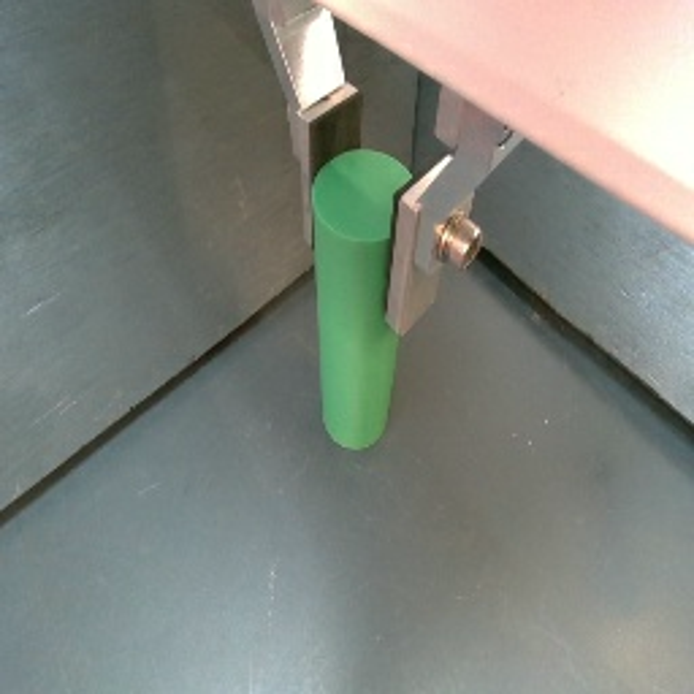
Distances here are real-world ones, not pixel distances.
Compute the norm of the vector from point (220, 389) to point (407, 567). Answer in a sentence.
Going straight from point (220, 389) to point (407, 567) covers 112 mm.
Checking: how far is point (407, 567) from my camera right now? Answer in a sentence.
Along the camera's viewing axis, point (407, 567) is 176 mm out.
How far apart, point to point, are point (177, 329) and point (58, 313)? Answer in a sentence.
In the real scene, point (177, 329) and point (58, 313) are separated by 51 mm, point to point.
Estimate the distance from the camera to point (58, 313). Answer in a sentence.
The distance from the camera to point (58, 313) is 186 mm.
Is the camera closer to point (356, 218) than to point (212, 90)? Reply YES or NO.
YES
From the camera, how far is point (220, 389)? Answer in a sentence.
Point (220, 389) has a depth from the camera of 217 mm.
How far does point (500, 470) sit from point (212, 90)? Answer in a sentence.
Point (500, 470) lies at a distance from point (212, 90) of about 197 mm.
